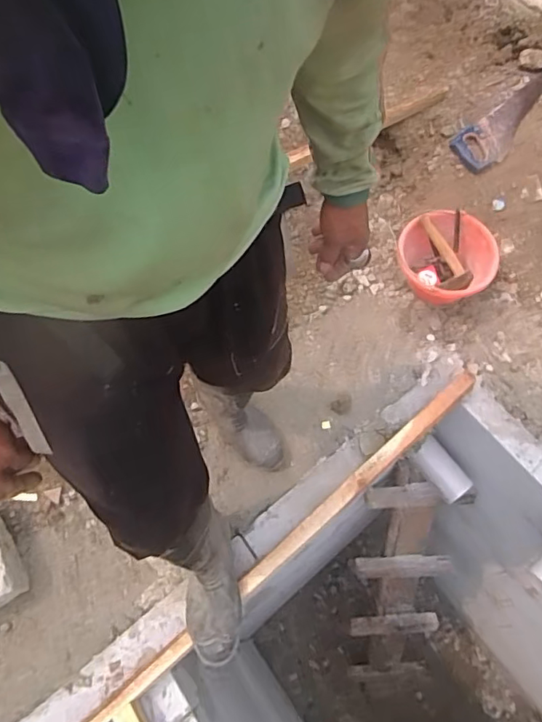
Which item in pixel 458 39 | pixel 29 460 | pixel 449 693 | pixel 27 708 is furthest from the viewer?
pixel 449 693

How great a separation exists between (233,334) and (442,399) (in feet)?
2.461

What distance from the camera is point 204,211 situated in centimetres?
33.3

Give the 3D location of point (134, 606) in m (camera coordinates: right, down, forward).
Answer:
(-0.269, 0.480, 1.146)

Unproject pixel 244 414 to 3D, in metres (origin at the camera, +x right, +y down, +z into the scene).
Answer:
(-0.056, 0.110, 1.220)

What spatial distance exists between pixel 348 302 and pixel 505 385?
435 millimetres

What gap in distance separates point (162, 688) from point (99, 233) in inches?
39.90

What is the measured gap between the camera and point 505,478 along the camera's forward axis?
1366 mm

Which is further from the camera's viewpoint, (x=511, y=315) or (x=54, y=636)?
(x=511, y=315)

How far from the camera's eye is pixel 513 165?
1353 millimetres

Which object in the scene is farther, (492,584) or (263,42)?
(492,584)

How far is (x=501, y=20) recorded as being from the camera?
148.5cm

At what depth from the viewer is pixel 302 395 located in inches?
51.56

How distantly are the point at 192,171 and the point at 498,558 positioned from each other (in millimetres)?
1598

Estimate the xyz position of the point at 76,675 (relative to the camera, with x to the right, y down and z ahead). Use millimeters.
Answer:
(-364, 579, 1099)

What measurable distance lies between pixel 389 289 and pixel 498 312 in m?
0.291

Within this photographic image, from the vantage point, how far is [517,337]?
1343 mm

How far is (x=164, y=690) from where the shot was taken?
1077mm

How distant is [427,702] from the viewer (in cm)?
228.3

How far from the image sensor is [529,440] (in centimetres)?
122.5

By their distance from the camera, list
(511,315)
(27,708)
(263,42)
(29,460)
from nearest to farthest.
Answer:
(263,42)
(29,460)
(27,708)
(511,315)

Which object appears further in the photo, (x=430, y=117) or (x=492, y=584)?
(x=492, y=584)

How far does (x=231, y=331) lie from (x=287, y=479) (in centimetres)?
69.1
